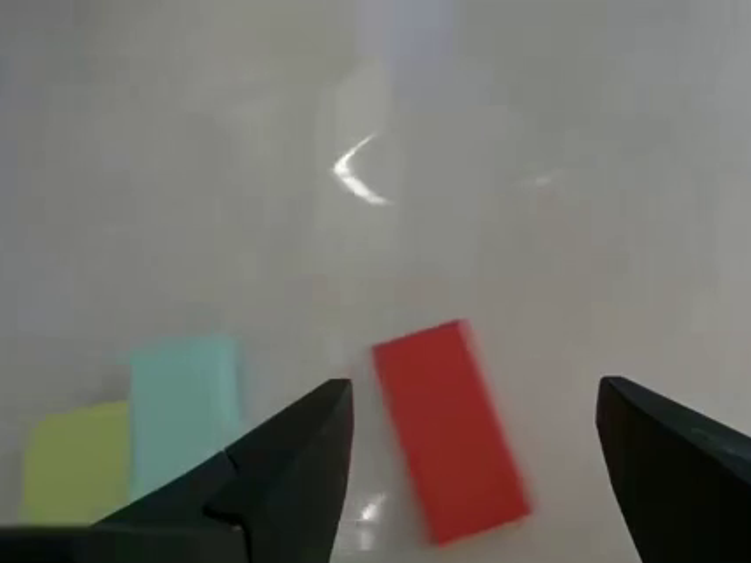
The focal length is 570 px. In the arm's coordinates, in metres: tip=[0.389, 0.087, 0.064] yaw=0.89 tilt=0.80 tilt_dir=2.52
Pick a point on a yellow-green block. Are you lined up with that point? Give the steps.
Yellow-green block: at (76, 460)
Spot straight below the gripper: (485, 460)
Gap right in the image ≈ -0.114 m
Gap up in the image ≈ -0.001 m
Image right, in the arm's axes = (cos(yaw), sin(yaw)) = (cos(0.89), sin(0.89)) = (0.629, 0.777)
Image up, in the arm's axes = (-sin(yaw), cos(yaw)) = (-0.777, 0.629)
Move = gap right × image right + gap up × image up = -0.114 × (0.629, 0.777) + (-0.001) × (-0.777, 0.629) = (-0.071, -0.089) m
New position = tip + move = (0.389, 0.087) + (-0.071, -0.089) = (0.318, -0.002) m
Length of the move = √((-0.071)² + (-0.089)²) = 0.114 m
Lined up (within 0.02 m)? 0.114 ≥ 0.02, so no
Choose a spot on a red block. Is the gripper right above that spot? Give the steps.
Red block: at (448, 427)
Spot straight below the gripper: (485, 460)
Gap right in the image ≈ -0.010 m
Gap up in the image ≈ 0.010 m
Image right, in the arm's axes = (cos(yaw), sin(yaw)) = (cos(0.89), sin(0.89)) = (0.629, 0.777)
Image up, in the arm's axes = (-sin(yaw), cos(yaw)) = (-0.777, 0.629)
Move = gap right × image right + gap up × image up = -0.010 × (0.629, 0.777) + 0.010 × (-0.777, 0.629) = (-0.014, -0.001) m
New position = tip + move = (0.389, 0.087) + (-0.014, -0.001) = (0.375, 0.086) m
Length of the move = √((-0.014)² + (-0.001)²) = 0.014 m
Lined up (within 0.02 m)? 0.014 < 0.02, so yes
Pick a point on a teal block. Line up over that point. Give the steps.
Teal block: at (186, 413)
Spot straight below the gripper: (485, 460)
Gap right in the image ≈ -0.085 m
Gap up in the image ≈ 0.013 m
Image right, in the arm's axes = (cos(yaw), sin(yaw)) = (cos(0.89), sin(0.89)) = (0.629, 0.777)
Image up, in the arm's axes = (-sin(yaw), cos(yaw)) = (-0.777, 0.629)
Move = gap right × image right + gap up × image up = -0.085 × (0.629, 0.777) + 0.013 × (-0.777, 0.629) = (-0.064, -0.058) m
New position = tip + move = (0.389, 0.087) + (-0.064, -0.058) = (0.325, 0.029) m
Length of the move = √((-0.064)² + (-0.058)²) = 0.086 m
Lined up to begin with (within 0.02 m)? 0.086 ≥ 0.02, so no
